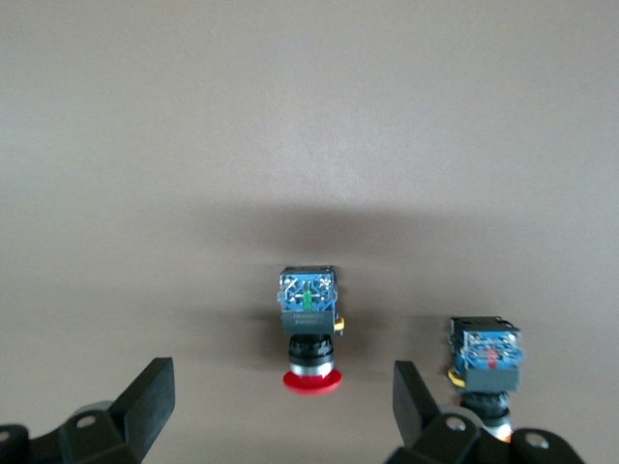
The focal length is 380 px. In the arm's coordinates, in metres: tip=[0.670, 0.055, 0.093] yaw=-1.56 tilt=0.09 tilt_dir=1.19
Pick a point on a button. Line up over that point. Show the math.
Button: pixel (310, 334)
Going straight down, the gripper lands at: (302, 321)
Gap right in the image ≈ 0.005 m
Gap up in the image ≈ -0.010 m
Image right, in the arm's axes = (cos(yaw), sin(yaw)) = (cos(-1.56), sin(-1.56)) = (0.011, -1.000)
Image up, in the arm's axes = (-sin(yaw), cos(yaw)) = (1.000, 0.011)
Move = gap right × image right + gap up × image up = 0.005 × (0.011, -1.000) + (-0.010) × (1.000, 0.011) = (-0.010, -0.005) m
New position = tip + move = (0.670, 0.055) + (-0.010, -0.005) = (0.660, 0.050) m
Distance to move = √((-0.010)² + (-0.005)²) = 0.011 m
Lined up already (within 0.02 m)? 0.011 < 0.02, so yes
